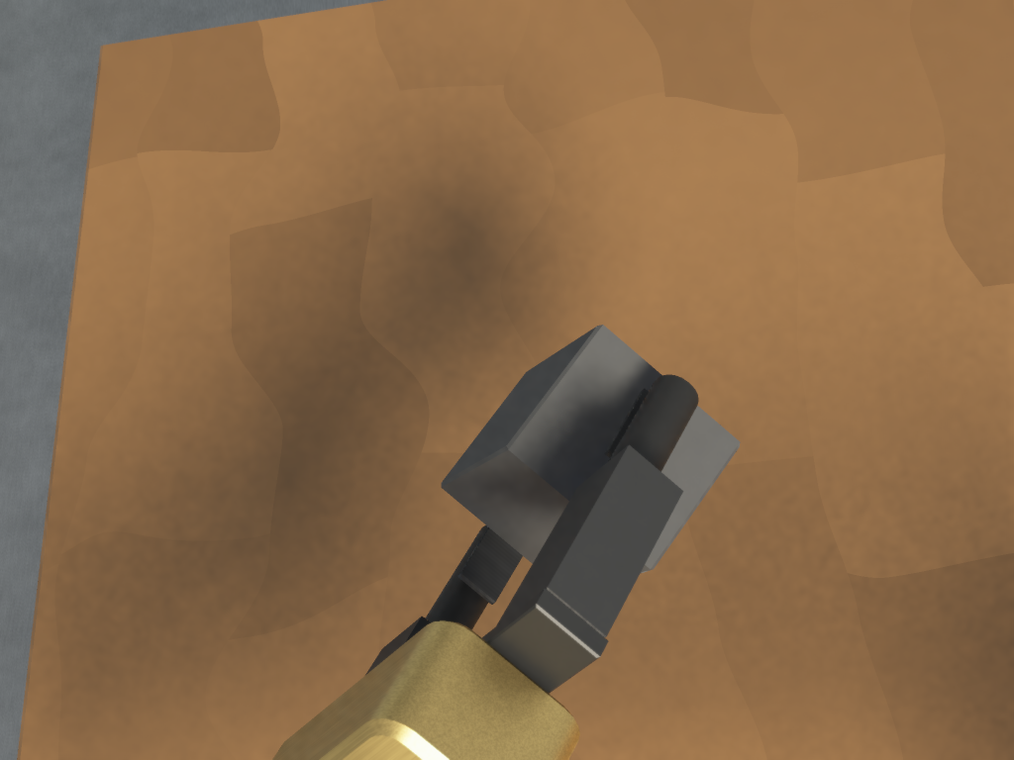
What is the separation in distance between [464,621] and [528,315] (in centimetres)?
25.5

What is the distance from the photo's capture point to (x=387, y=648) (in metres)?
0.570

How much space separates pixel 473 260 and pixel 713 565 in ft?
0.577

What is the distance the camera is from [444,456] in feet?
2.523

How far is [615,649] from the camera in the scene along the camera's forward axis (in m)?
0.706

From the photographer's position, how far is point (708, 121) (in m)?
0.854

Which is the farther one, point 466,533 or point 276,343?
point 276,343

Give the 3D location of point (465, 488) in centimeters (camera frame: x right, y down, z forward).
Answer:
(-1.1, 3.0, 57.2)

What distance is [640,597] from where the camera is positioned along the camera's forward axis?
2.352ft

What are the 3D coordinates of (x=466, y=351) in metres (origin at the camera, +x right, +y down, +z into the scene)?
(-0.015, -0.011, 0.799)

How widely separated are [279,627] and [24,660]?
847 millimetres

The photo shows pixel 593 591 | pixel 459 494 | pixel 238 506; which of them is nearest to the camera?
pixel 593 591

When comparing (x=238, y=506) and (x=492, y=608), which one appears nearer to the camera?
(x=492, y=608)

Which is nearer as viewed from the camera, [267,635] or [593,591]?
[593,591]

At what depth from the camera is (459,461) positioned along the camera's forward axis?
58.2cm

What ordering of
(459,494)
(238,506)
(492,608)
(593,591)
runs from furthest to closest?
(238,506)
(492,608)
(459,494)
(593,591)

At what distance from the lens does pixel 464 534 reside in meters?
0.745

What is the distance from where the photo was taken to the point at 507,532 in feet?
1.903

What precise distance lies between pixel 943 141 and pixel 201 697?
0.359 m

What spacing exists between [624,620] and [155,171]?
31.0 centimetres

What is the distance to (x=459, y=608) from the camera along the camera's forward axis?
22.39 inches

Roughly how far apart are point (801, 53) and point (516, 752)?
486 mm

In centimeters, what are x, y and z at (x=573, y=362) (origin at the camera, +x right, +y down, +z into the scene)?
(1.7, -0.4, 54.2)
